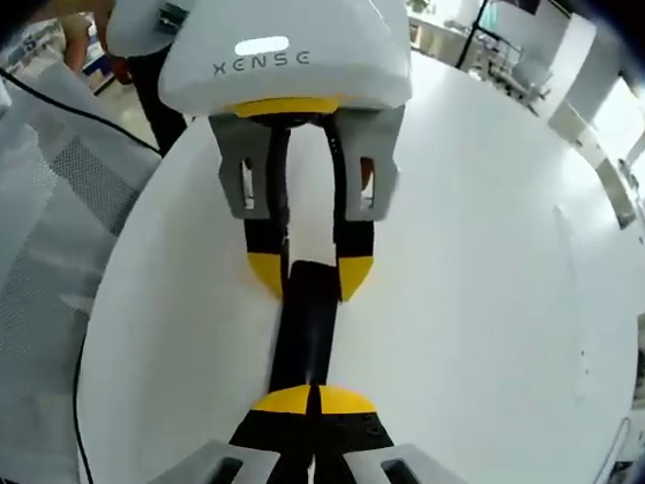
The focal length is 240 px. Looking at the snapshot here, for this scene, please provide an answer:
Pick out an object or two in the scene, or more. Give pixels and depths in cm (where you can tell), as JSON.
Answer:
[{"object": "mesh chair", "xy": [21, 270]}, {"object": "remote", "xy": [304, 328], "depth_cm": 15.2}, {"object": "person", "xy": [154, 86]}]

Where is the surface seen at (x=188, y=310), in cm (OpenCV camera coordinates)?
(-10.6, 5.2, 16.7)

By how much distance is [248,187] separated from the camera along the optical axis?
0.128 meters

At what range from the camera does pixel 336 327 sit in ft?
0.559

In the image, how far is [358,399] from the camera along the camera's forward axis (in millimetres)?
80

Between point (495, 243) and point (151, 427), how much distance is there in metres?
0.372

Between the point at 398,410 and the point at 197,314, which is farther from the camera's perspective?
the point at 197,314

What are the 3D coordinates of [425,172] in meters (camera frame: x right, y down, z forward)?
(0.114, -0.079, 0.247)

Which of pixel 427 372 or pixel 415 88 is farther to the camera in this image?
pixel 415 88

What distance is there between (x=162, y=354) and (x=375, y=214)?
0.188 meters

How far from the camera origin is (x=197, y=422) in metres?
0.128

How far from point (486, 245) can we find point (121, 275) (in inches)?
14.37

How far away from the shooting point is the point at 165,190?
218 mm

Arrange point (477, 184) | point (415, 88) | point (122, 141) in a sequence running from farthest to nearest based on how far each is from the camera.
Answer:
point (415, 88) → point (477, 184) → point (122, 141)

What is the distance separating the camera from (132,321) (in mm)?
156

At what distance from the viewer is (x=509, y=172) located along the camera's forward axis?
10.77 inches

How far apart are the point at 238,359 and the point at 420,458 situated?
14.7 cm

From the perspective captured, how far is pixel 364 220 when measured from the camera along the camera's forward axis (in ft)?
0.419
